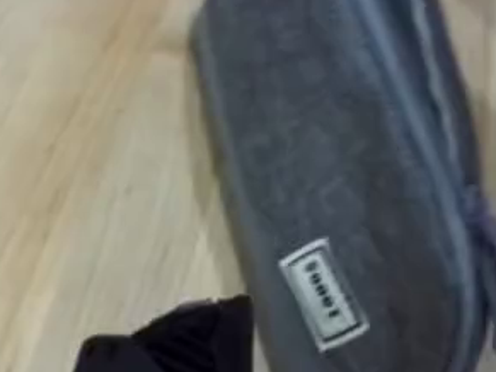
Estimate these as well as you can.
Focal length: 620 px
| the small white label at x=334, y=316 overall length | 37 mm |
